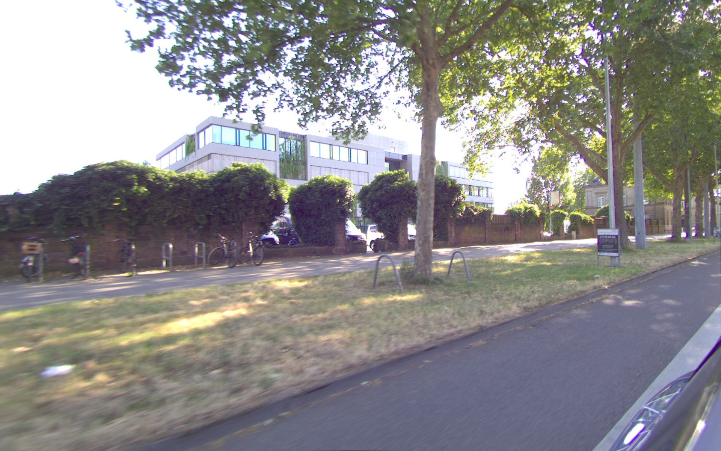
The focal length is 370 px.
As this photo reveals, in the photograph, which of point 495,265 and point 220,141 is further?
point 220,141

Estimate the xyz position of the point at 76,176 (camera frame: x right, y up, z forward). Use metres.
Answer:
(-8.80, 1.36, 11.75)

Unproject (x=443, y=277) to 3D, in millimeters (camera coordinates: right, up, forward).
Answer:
(2168, -1333, 9237)

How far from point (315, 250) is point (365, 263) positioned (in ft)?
14.5

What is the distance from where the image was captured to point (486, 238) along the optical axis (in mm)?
27452

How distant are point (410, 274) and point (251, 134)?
5.58 meters

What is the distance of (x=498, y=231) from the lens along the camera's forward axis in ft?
93.9

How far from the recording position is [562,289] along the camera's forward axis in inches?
297

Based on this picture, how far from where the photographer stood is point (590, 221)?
41452mm

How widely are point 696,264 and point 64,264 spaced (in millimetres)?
21549

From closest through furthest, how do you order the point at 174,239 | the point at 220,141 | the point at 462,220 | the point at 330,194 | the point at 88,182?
the point at 88,182, the point at 174,239, the point at 330,194, the point at 462,220, the point at 220,141

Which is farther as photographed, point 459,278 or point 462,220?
point 462,220

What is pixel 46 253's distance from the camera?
11.3 metres

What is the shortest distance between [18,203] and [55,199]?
0.86m

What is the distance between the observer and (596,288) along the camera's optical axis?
7751 mm

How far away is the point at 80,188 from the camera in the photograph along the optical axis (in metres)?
11.6

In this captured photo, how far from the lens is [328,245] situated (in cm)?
1797

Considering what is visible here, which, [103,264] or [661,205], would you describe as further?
[661,205]

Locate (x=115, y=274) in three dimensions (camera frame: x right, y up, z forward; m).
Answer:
(-7.04, -1.49, 10.93)

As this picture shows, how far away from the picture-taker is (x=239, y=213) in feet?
48.5

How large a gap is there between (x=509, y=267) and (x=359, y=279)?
496cm

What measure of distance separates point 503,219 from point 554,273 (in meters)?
20.5

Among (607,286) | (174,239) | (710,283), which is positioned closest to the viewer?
(607,286)
